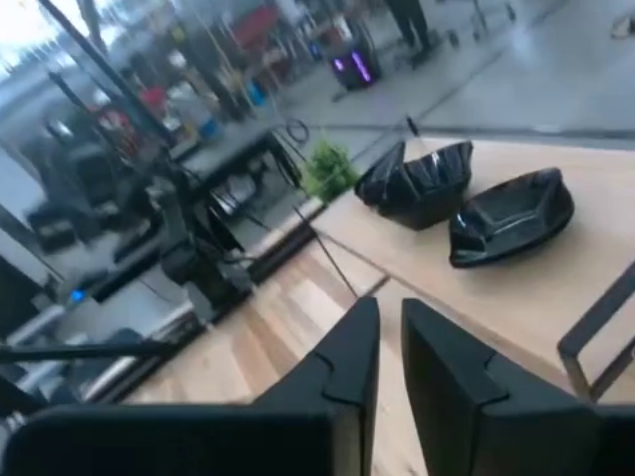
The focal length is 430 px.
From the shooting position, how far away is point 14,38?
3.34m

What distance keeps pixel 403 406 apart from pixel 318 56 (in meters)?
4.10

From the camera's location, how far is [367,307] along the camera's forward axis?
97 mm

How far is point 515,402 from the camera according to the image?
0.182 feet

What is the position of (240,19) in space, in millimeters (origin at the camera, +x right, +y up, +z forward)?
(-662, 1904, 3777)

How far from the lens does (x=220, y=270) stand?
32.95 inches

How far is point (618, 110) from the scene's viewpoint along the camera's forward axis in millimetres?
1824

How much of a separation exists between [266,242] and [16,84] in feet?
11.65

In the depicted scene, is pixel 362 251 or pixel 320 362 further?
pixel 362 251

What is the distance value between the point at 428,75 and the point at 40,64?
3085 millimetres

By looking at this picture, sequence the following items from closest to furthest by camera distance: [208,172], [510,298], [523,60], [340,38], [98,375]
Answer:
[510,298] → [98,375] → [208,172] → [523,60] → [340,38]

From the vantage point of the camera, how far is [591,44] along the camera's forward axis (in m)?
2.45

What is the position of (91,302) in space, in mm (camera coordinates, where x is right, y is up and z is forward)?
(-625, -178, 1230)

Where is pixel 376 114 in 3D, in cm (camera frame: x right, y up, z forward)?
(48.7, 100.8, 346.4)

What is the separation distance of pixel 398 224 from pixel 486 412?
38.6 cm

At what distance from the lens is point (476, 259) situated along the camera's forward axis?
0.942 ft

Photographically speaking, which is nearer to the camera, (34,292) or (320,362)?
(320,362)

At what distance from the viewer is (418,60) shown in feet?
13.06

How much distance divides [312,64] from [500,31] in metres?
1.70

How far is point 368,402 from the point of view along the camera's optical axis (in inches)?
2.68

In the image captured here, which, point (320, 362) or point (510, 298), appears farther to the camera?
point (510, 298)

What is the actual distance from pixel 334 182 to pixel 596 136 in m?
1.58

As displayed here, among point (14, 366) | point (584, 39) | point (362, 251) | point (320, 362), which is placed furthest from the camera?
point (584, 39)
